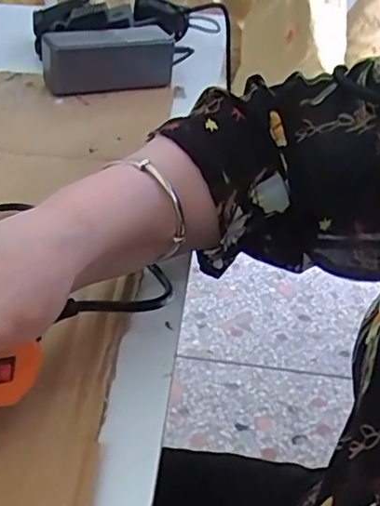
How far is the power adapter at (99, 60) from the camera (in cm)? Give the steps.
Edge pixels: (41, 65), (173, 55)
Physical span ≈ 13.6 cm
Span in pixels = √((173 - 41)² + (65 - 55)²) = 132 px
Focal length ≈ 580 px
Depth = focal length × physical span / span in pixels = 580 × 13.6 / 132 = 59.8 cm
